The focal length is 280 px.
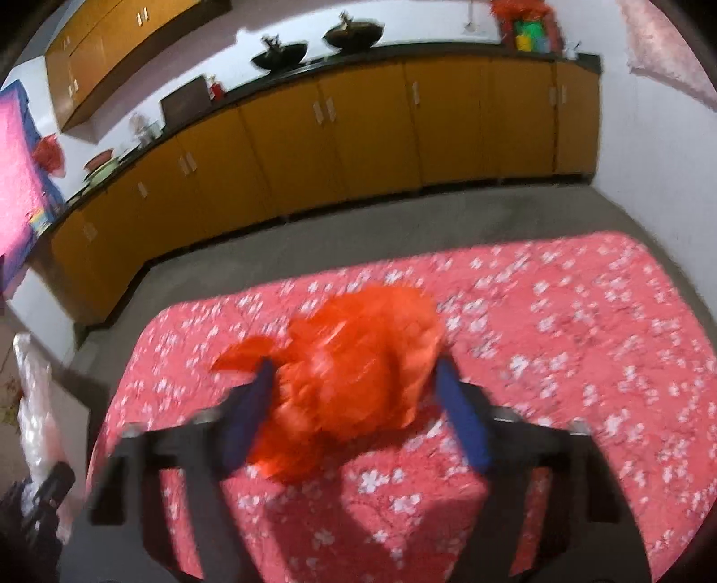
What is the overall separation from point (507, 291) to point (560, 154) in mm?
1554

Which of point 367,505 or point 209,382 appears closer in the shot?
point 367,505

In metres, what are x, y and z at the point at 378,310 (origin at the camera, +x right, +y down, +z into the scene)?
(0.008, 0.007, 0.110)

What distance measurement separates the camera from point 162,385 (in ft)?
0.586

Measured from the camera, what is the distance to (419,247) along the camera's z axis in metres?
1.066

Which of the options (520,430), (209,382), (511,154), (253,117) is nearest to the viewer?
(520,430)

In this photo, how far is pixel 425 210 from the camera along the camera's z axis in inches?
49.49

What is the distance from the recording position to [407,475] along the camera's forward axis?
0.108 m

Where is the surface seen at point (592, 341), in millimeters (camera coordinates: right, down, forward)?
(148, 31, 125)

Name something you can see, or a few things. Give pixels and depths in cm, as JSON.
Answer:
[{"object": "crumpled orange plastic bag", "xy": [355, 371], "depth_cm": 9.6}]

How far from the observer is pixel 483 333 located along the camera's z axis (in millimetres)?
155

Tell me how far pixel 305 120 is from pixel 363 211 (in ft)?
1.811

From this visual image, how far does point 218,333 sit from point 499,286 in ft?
0.734

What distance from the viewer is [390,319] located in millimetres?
107

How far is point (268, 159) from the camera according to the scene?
1.172 meters

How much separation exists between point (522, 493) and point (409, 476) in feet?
0.265

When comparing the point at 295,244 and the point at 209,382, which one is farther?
the point at 295,244

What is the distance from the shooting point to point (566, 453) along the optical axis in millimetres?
49
